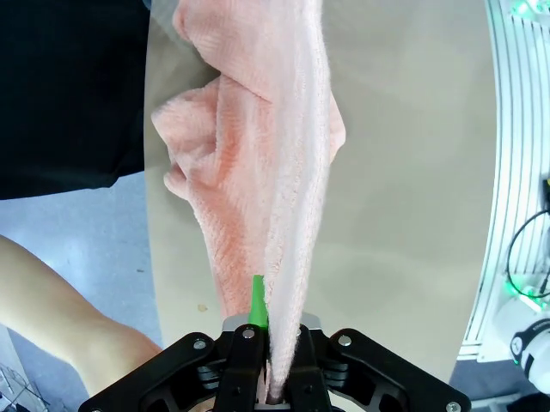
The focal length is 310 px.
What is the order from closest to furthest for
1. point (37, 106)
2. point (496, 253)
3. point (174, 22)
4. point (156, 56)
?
point (37, 106), point (174, 22), point (156, 56), point (496, 253)

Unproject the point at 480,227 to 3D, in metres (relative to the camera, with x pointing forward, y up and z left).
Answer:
(0.433, -0.027, -0.338)

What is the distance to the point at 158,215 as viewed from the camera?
0.541 meters

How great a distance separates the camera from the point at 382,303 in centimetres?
49.0

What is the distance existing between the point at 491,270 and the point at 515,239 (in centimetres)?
9.0

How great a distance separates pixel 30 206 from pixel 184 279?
6.550 ft

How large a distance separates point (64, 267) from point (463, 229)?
2.216 metres

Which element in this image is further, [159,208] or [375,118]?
[159,208]

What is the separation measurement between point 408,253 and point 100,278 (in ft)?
6.008

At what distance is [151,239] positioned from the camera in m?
0.553

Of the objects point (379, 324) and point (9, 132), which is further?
point (379, 324)

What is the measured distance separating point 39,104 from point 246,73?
11.94 inches

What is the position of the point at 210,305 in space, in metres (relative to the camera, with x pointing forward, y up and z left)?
(0.554, -0.177, 0.120)

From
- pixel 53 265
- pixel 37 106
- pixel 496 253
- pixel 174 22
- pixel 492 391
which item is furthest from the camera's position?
pixel 53 265

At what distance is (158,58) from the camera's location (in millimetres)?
485

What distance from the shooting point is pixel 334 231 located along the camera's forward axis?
48.3 cm

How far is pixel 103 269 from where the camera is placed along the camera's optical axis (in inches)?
66.64

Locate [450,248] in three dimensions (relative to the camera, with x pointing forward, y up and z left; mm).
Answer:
(451, -61, -287)

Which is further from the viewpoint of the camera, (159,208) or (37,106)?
(159,208)

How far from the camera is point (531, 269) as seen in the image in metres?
0.548

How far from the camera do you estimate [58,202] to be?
1.678 metres

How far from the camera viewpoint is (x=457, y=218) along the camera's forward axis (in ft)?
1.442

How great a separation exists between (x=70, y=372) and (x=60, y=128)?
2.692 m
